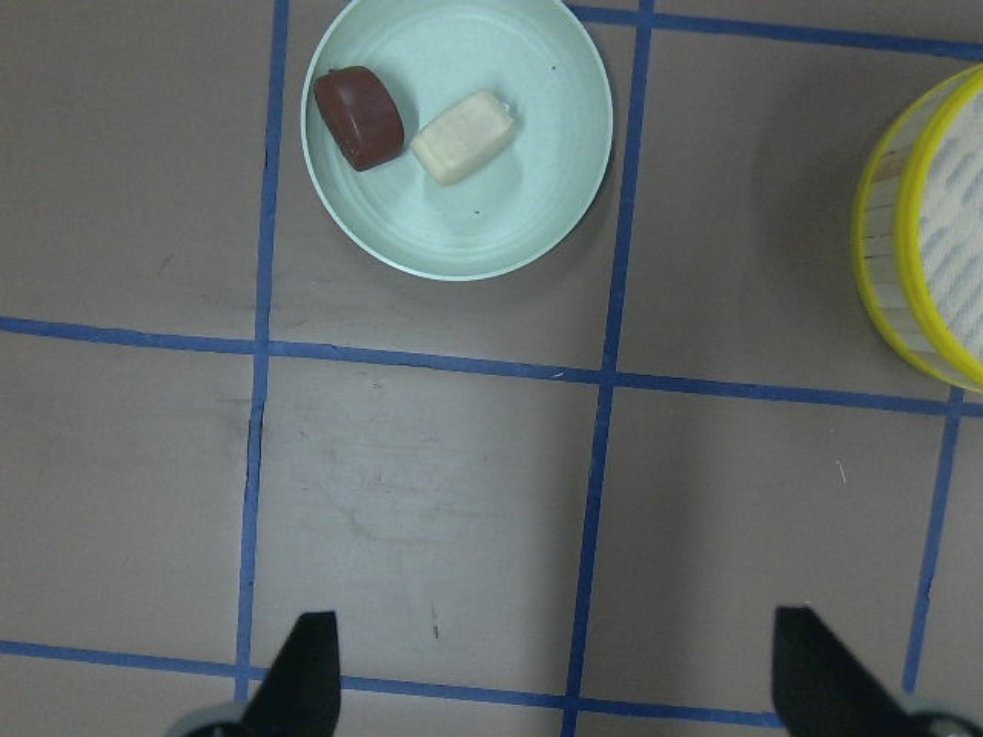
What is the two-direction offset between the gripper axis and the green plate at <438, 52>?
Shift 5.0 centimeters left and 23.4 centimeters up.
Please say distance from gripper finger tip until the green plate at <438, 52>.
41.2 centimeters in a straight line.
